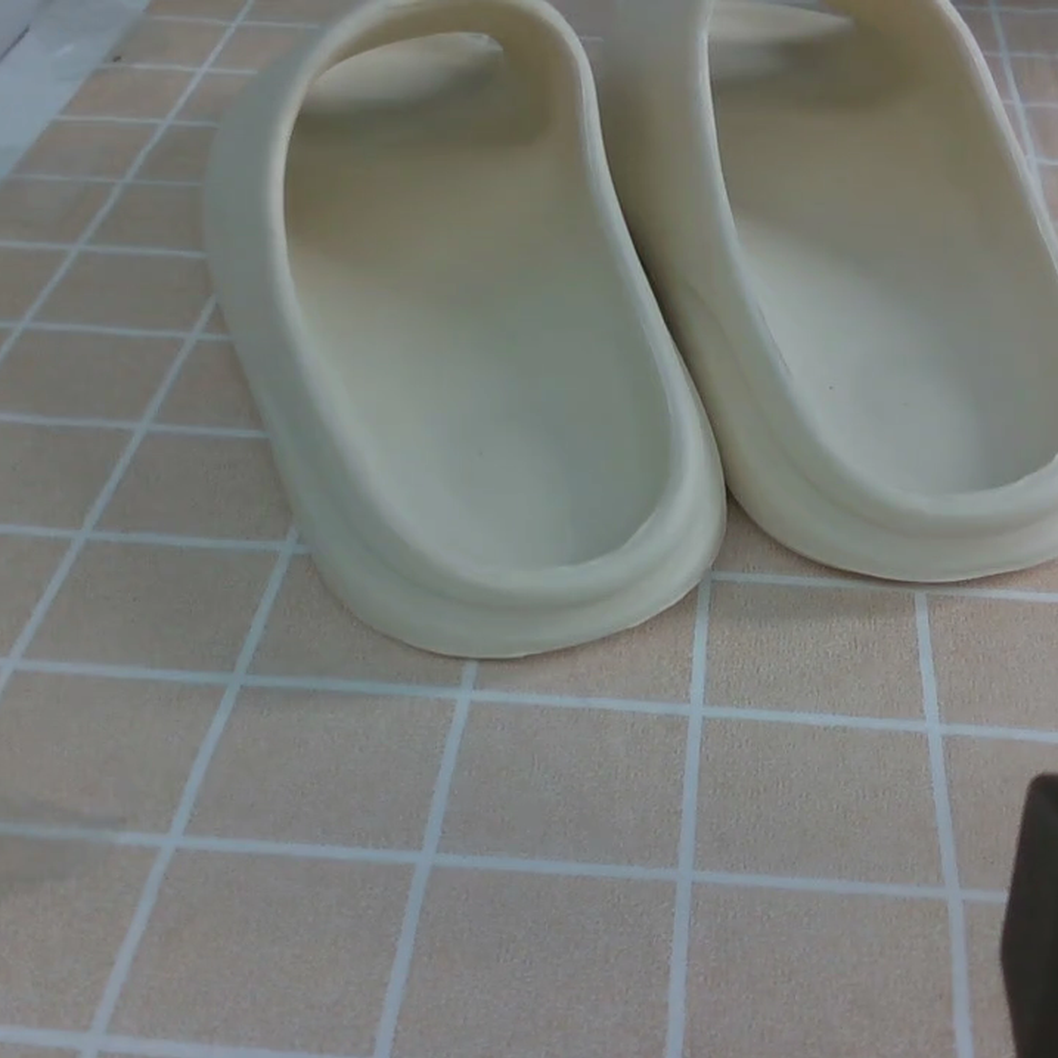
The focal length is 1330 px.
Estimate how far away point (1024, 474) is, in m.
0.291
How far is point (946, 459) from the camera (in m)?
0.300
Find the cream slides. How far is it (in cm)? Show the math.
Pixel: (651, 332)
Opposite edges: (241, 363), (1048, 222)
Apparent span = sqrt((1048 - 241)^2 + (363 - 222)^2) = 819 px
Physical span ≈ 19.8 cm
Distance = focal length * physical span / apparent span = 1330 * 19.8 / 819 = 32.2 cm
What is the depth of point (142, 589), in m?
0.301
